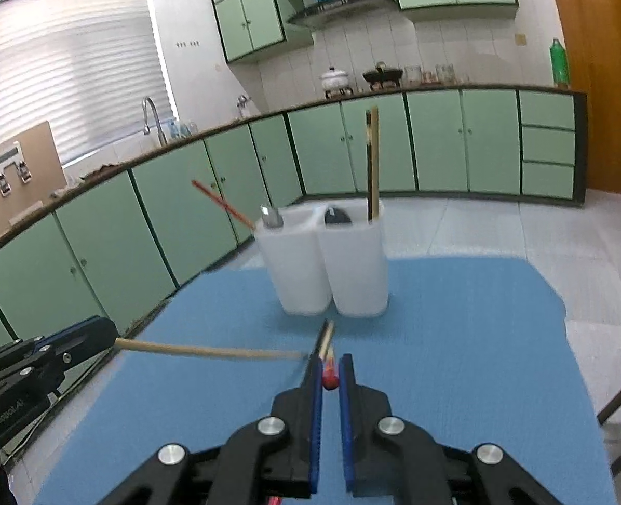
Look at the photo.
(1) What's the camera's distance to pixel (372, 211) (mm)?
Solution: Somewhere near 328 mm.
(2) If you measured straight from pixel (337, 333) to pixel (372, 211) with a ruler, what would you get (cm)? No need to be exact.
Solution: Just about 15 cm.
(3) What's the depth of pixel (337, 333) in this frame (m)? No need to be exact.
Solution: 0.37 m or so.
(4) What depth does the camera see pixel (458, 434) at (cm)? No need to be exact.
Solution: Looks like 21 cm.
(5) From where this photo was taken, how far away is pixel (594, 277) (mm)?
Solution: 958 mm.
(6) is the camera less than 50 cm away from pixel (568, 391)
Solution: yes
